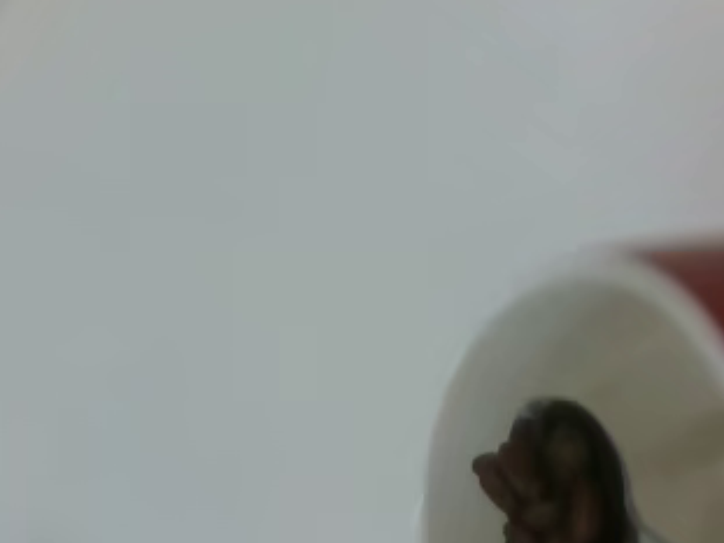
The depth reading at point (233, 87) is 19 in.
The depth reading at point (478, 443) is 9 in.
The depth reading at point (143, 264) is 21 in.
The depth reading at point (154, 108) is 21 in.
